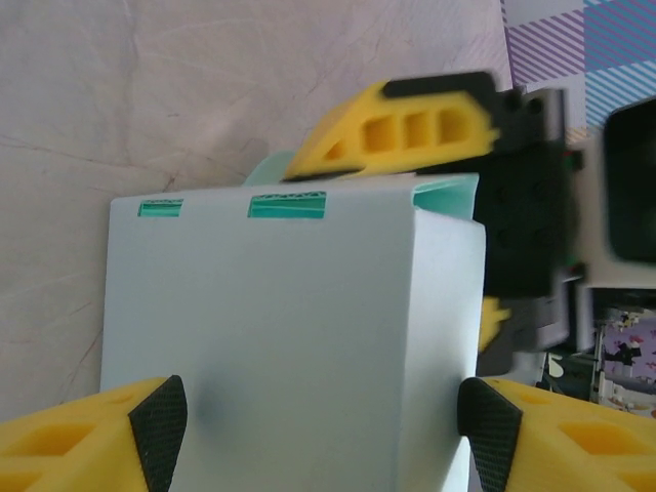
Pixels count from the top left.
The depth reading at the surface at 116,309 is 4.8 in.
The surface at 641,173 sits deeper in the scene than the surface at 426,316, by 1.1 in.
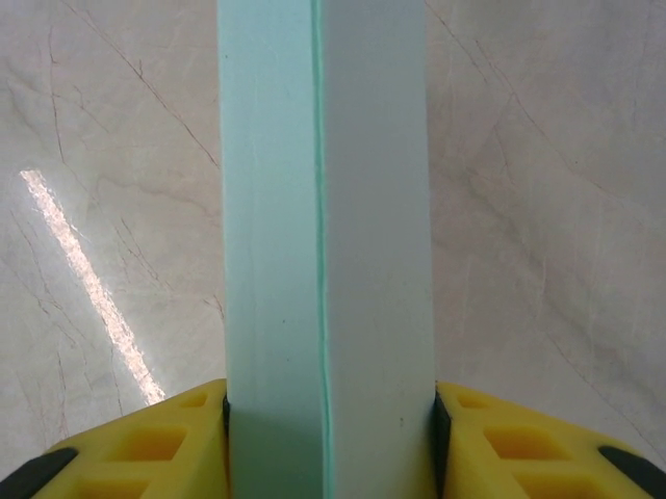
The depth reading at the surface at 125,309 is 7.1 in.
